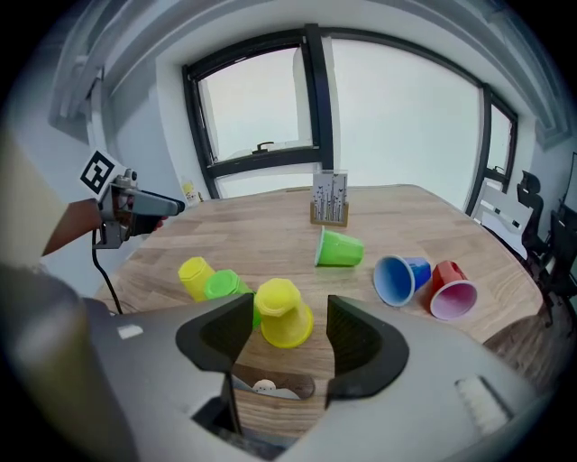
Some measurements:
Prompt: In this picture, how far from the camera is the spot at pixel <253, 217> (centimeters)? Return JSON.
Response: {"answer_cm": 46.4}

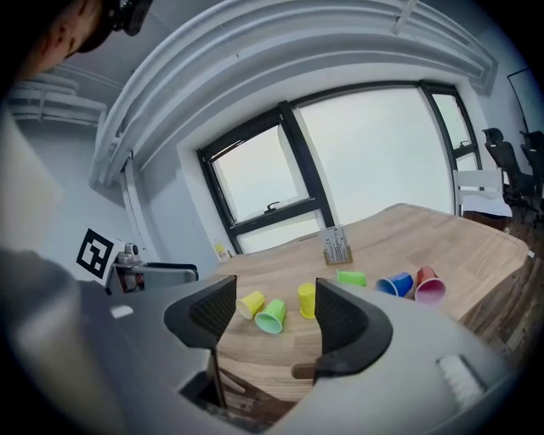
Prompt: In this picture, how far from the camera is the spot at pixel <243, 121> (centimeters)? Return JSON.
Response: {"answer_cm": 97.0}

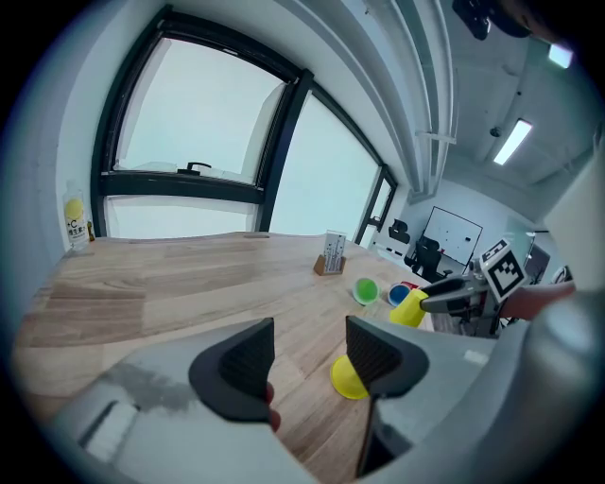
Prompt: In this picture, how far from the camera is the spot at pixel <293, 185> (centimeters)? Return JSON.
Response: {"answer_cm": 102.1}

